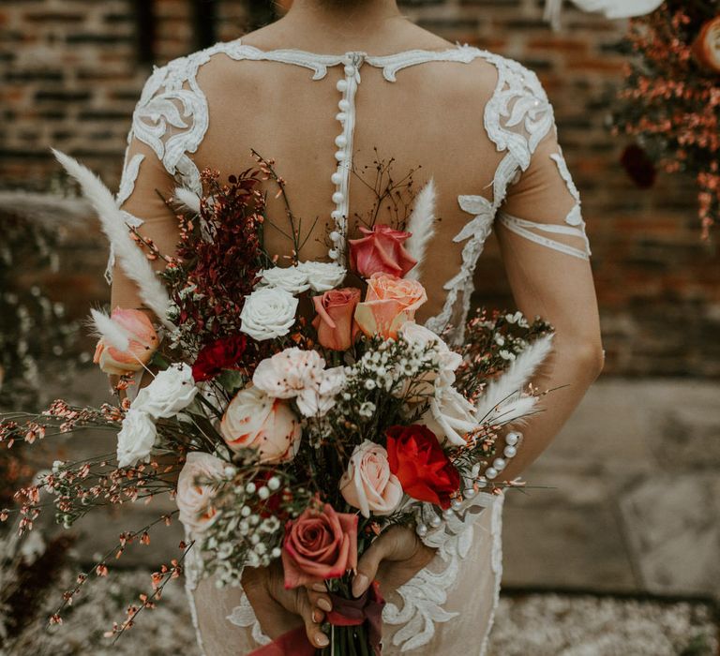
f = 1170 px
Estimate the distance that separates the pearl beading on dress near (345, 152) and the surface at (262, 416).
0.277 m

distance camera the pearl beading on dress near (345, 152)
1.064 m

Check: the surface at (262, 416) nearer than 0.5 m to camera?
No

depth of the surface at (213, 149)
1.064 m

